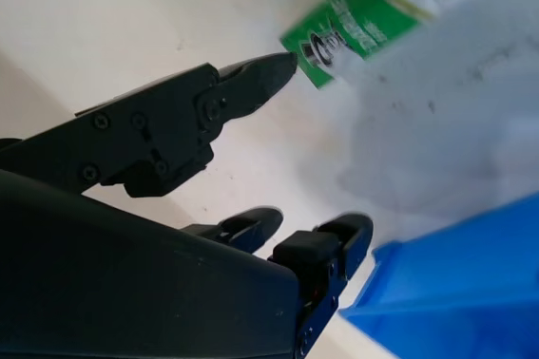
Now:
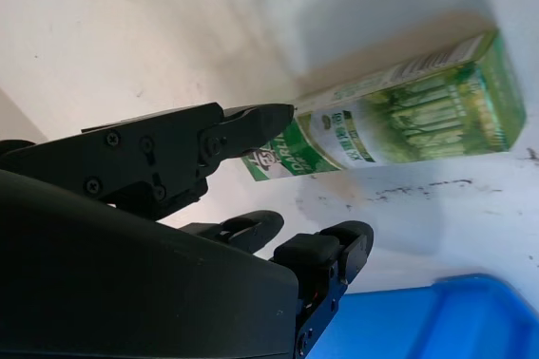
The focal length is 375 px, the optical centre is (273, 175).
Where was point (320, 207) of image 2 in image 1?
[396, 117]
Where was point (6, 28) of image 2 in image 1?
[47, 16]
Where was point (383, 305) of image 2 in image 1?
[489, 223]
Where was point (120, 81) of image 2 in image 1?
[158, 32]
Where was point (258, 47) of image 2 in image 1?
out of view
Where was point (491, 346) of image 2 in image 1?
out of view
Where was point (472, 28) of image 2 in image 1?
out of view
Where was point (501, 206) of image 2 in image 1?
out of view
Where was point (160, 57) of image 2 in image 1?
out of view
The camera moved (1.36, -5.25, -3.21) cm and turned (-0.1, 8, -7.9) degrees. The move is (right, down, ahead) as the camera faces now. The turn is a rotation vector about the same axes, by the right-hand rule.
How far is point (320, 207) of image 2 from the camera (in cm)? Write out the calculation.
Match in image 1: (396, 117)
Lens distortion: small
With the camera's turn undone = (396, 117) rotated by (0.1, -8, 7.9) degrees = (347, 132)
Disparity in y = 132 - 207 = -75 px
Pixels from centre = 132 - 175 = -43 px
Depth = (focal length * move down - pixels from centre * move ahead) / disparity = (375 * (-5.25) - (-43) * (-3.21)) / (-75) = (-1968.75 - 138.03) / (-75) = -2106.78 / (-75) = 28.1 cm
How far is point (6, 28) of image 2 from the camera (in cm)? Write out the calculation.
Match in image 1: (47, 16)
Lens distortion: small
With the camera's turn undone = (47, 16) rotated by (0.1, -8, 7.9) degrees = (-4, -37)
Disparity in y = -37 - 28 = -65 px
Pixels from centre = -37 - 175 = -212 px
Depth = (focal length * move down - pixels from centre * move ahead) / disparity = (375 * (-5.25) - (-212) * (-3.21)) / (-65) = (-1968.75 - 680.52) / (-65) = -2649.27 / (-65) = 40.8 cm
